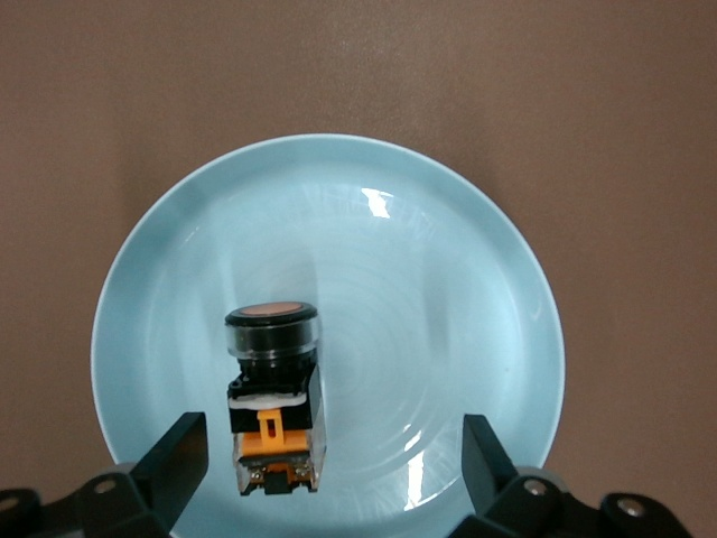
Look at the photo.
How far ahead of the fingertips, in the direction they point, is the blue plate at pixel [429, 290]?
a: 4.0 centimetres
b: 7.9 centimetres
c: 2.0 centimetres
c
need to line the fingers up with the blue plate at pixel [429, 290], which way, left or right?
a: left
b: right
b
